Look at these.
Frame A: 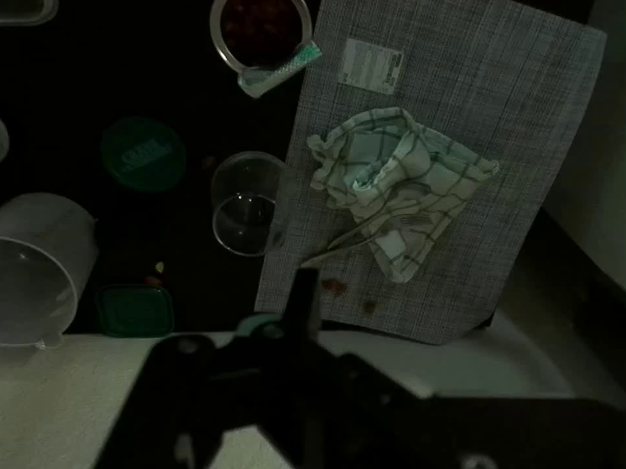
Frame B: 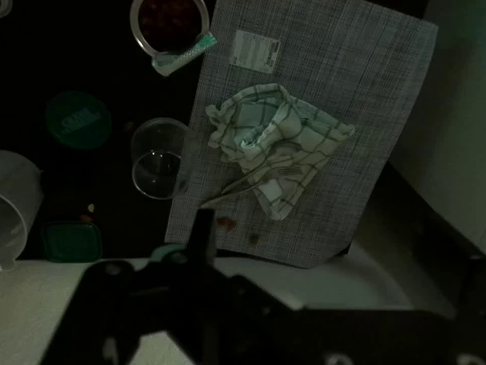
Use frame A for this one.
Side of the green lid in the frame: left.
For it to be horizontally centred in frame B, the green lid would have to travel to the right.
